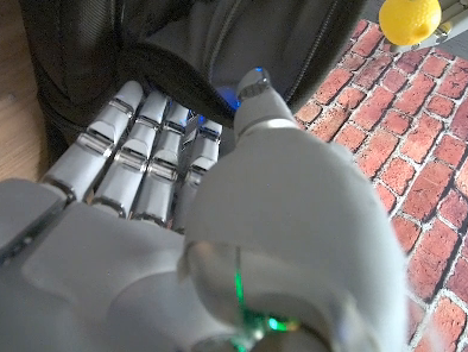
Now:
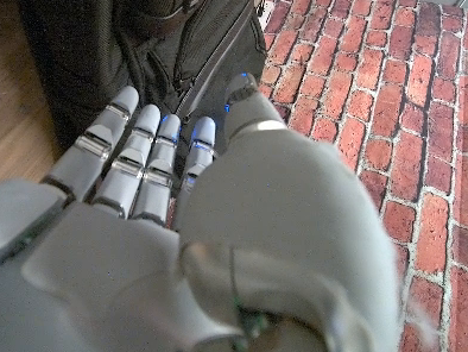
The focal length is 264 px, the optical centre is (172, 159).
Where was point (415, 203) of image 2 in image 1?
[427, 304]
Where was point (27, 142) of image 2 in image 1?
[13, 128]
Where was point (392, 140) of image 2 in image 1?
[422, 226]
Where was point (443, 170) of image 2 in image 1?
out of view
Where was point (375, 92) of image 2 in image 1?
[420, 166]
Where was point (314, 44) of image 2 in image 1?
[366, 92]
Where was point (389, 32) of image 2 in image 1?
[457, 103]
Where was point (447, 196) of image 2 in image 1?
[467, 309]
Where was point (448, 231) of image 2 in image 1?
[457, 348]
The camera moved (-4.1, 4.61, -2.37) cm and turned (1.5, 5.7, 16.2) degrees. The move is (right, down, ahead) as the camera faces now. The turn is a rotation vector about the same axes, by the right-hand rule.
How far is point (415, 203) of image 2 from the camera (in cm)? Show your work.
In image 1: (427, 304)
Lens distortion: small, but non-square pixels can throw off triangulation
Depth ≈ 63.6 cm
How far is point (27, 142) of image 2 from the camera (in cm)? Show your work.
In image 1: (13, 128)
Lens distortion: small
Corrected for the turn = (13, 128) rotated by (-1.5, -5.7, -16.2) degrees = (-26, 186)
Disparity in x = -26 - 27 = -53 px
Pixels from centre = -26 - 172 = -198 px
Depth = (focal length · move right - pixels from centre · move ahead) / disparity = (264 · (-4.1) - (-198) · (-2.37)) / (-53) = (-1082.4 - 469.26) / (-53) = -1551.66 / (-53) = 29.3 cm
